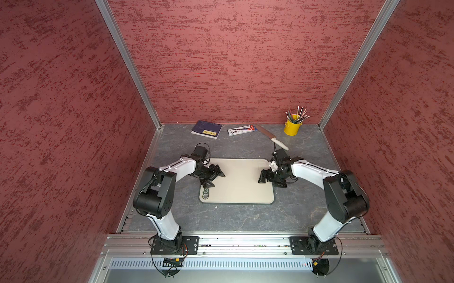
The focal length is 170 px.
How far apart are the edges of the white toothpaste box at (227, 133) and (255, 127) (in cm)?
20.5
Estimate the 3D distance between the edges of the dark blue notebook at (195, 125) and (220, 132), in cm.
18.7
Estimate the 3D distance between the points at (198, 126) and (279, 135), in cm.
57.1
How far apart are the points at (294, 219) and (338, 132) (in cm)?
63.2
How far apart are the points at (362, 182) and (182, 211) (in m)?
0.936
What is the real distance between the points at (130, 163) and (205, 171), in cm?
45.6
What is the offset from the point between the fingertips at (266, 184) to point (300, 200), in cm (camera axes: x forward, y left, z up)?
-3.2, -17.2, -7.6
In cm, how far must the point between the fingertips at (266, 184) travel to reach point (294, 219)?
20.9
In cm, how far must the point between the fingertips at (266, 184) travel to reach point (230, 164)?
23.7
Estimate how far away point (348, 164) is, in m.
0.995
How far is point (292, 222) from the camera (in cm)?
82.3
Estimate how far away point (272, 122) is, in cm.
126.0
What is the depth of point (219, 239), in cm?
77.8
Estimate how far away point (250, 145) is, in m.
1.121
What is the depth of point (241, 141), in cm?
113.9
